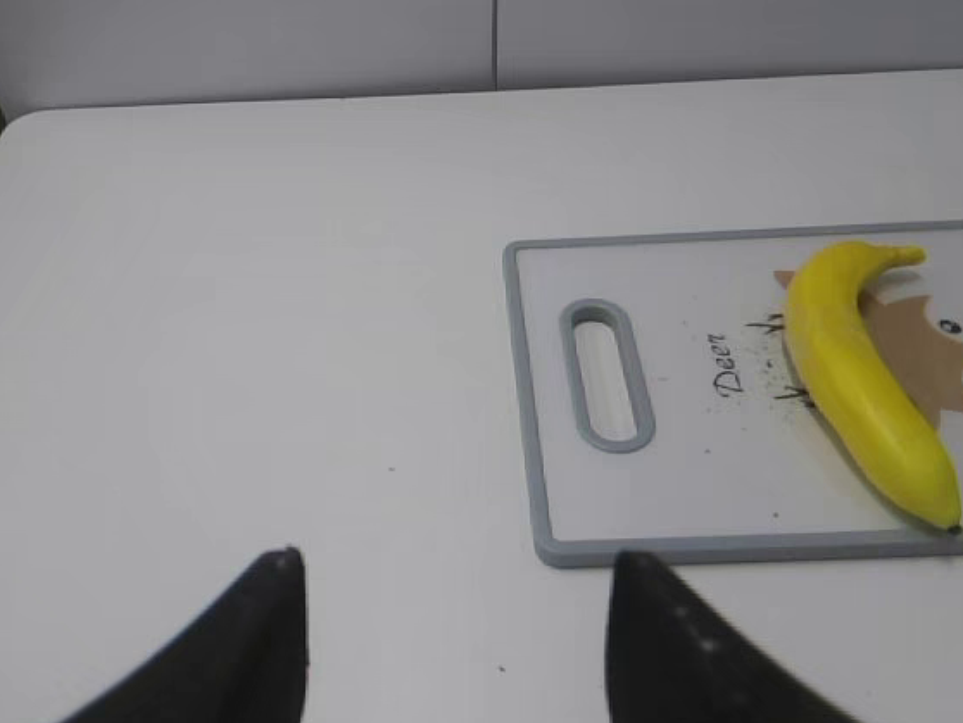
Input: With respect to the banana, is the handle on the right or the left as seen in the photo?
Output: left
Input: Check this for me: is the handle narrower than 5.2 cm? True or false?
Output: true
